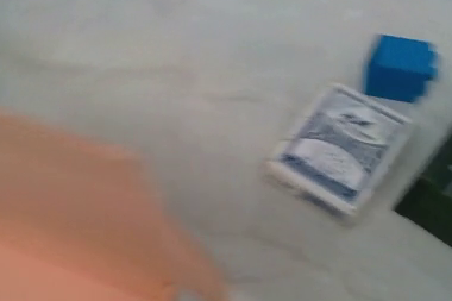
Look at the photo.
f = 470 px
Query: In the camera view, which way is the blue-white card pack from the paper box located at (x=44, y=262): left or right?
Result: Right.
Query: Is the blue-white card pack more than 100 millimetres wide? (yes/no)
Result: No.
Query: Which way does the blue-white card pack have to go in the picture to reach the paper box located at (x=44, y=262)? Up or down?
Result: Down.
